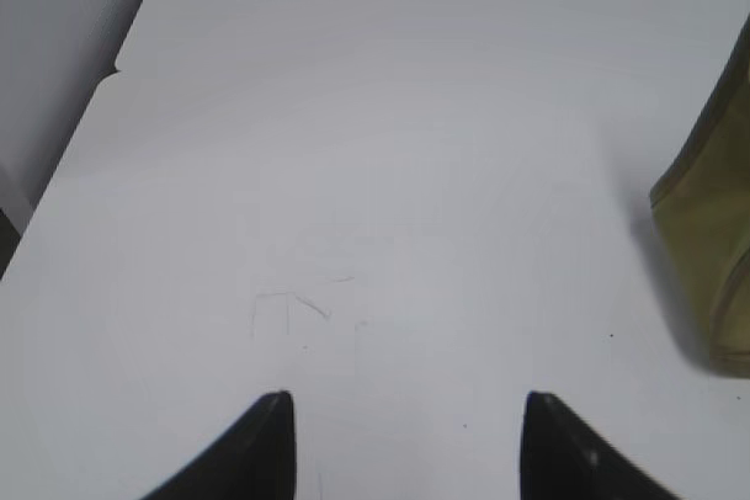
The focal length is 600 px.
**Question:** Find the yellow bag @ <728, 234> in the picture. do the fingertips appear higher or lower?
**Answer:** Lower.

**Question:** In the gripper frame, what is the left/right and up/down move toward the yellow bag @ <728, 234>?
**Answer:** Right by 21.0 centimetres; down by 4.3 centimetres.

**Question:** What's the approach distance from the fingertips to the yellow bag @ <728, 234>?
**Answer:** 27.5 centimetres.

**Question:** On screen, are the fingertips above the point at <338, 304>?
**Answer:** No.

